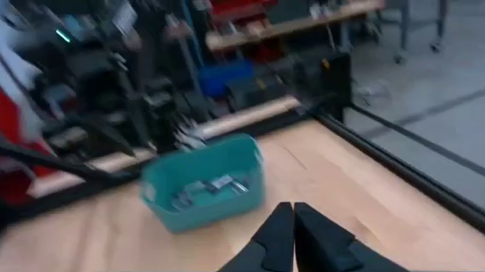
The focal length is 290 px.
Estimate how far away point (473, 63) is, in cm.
301.2
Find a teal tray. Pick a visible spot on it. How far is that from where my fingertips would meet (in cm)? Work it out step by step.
Where the fingertips would meet: at (294, 211), depth ≈ 10.9 cm
Teal tray: at (229, 157), depth ≈ 57.2 cm
Ahead = object depth - fingertip depth = 57.2 - 10.9 = 46.3 cm
Right of the fingertips ≈ -8.3 cm
Down from the fingertips ≈ -2.8 cm
Total distance = √(ahead² + right² + down²) = √(46.3² + (-8.3)² + (-2.8)²) = 47.1 cm
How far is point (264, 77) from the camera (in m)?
2.385
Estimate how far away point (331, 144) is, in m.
0.617
